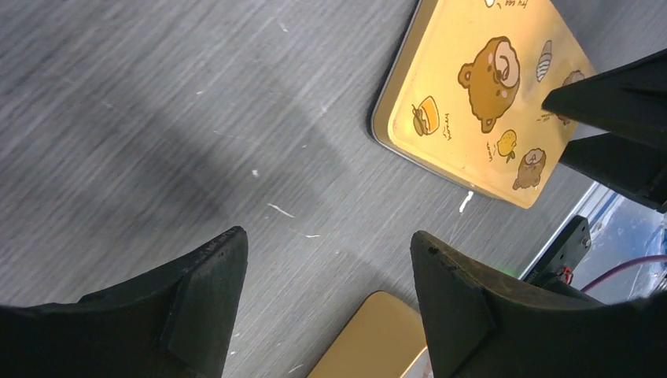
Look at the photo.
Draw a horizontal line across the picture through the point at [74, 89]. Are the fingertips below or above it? below
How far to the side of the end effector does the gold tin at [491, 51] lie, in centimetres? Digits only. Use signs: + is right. 9.1
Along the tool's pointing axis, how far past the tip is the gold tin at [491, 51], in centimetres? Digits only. 9.8
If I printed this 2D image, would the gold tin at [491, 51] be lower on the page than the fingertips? no
